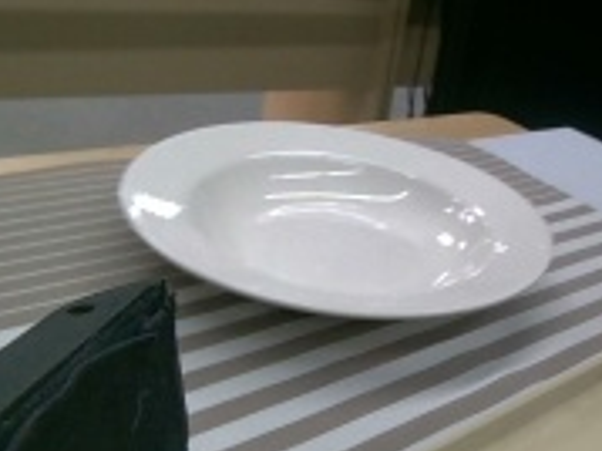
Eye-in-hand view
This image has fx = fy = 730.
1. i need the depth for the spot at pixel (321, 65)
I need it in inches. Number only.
76.7
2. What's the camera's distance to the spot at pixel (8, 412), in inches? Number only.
2.6
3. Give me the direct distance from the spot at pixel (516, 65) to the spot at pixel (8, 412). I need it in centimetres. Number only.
150.7
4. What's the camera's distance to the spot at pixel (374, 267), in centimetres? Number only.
38.3
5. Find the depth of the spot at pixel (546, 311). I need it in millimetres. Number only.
368
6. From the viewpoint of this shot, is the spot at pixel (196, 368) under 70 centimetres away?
yes
